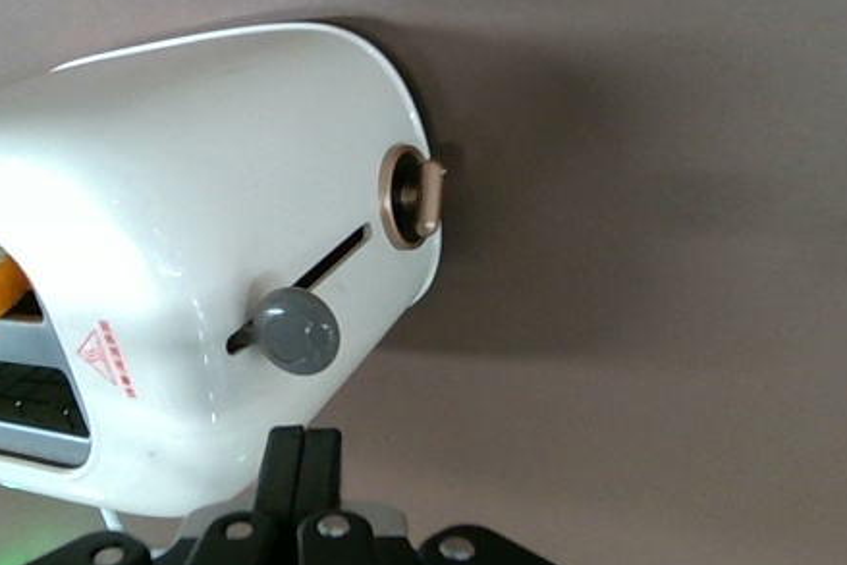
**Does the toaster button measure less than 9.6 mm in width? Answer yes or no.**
No.

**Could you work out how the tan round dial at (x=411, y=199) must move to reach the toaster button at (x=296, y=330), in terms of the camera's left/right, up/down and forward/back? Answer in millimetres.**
left: 36 / down: 34 / back: 86

